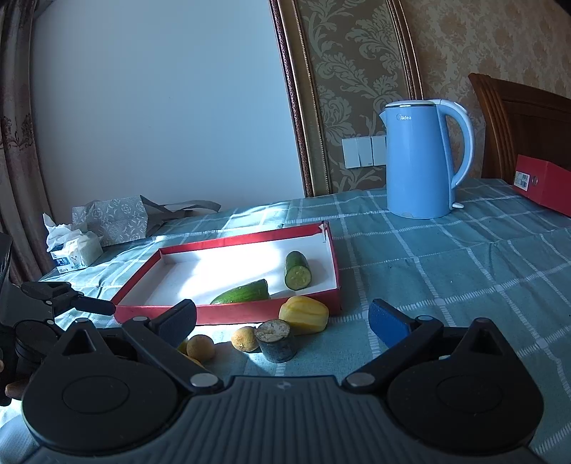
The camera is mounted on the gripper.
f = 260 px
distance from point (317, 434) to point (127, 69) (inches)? 44.9
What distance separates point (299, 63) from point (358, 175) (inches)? 15.0
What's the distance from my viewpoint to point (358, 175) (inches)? 30.2
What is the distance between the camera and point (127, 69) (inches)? 29.1
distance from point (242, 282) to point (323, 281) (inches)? 4.6
